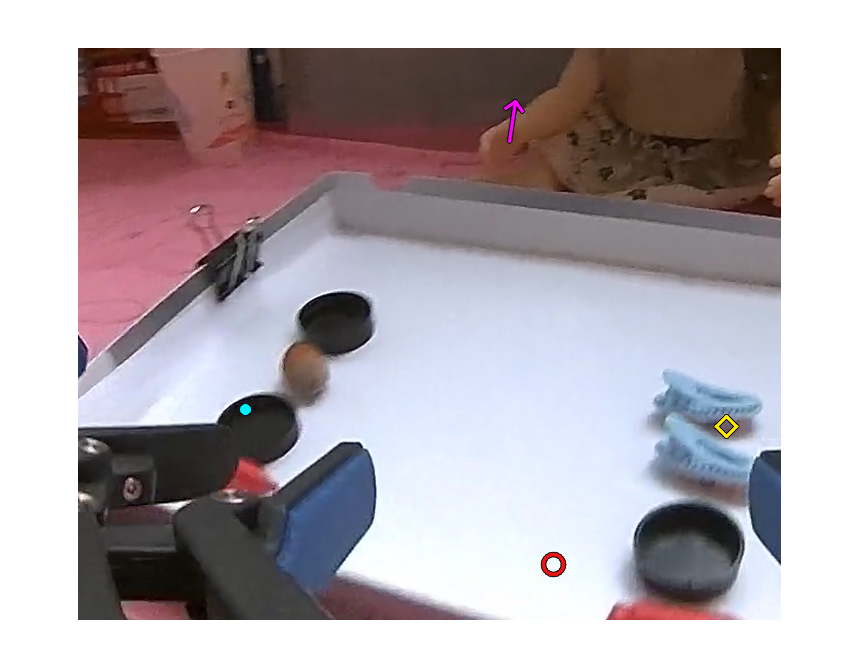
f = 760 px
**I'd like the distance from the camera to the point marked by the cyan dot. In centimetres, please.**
30.2 cm.

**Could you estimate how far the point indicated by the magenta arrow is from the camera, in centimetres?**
50.2 cm.

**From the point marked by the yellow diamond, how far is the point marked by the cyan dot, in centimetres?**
18.5 cm.

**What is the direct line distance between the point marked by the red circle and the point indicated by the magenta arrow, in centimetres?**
35.4 cm.

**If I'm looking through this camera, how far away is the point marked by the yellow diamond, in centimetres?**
26.9 cm.

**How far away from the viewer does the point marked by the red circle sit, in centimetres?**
23.4 cm.

